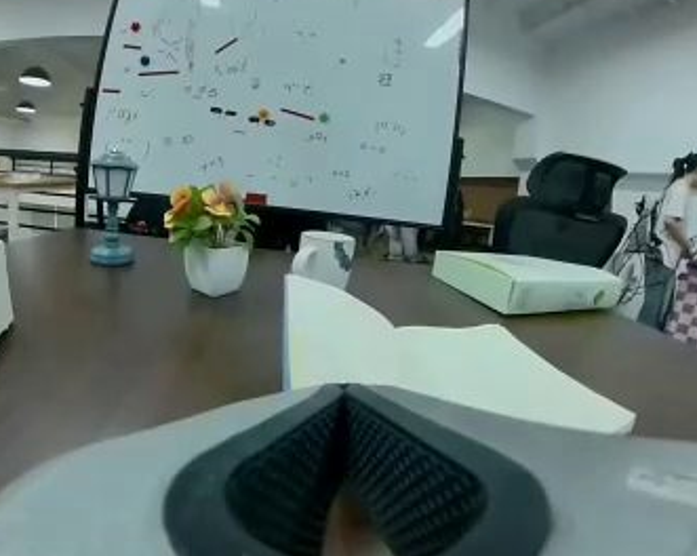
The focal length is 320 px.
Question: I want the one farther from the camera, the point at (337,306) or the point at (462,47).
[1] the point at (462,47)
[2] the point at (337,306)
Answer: 1

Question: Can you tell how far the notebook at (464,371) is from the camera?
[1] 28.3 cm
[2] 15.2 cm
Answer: 1

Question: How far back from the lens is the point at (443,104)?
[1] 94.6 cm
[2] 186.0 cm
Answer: 1

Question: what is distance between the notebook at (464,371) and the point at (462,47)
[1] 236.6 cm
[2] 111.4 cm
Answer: 2

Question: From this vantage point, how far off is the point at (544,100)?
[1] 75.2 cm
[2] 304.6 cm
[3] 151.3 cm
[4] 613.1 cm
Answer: 2

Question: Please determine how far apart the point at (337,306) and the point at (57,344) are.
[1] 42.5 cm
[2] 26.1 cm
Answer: 2

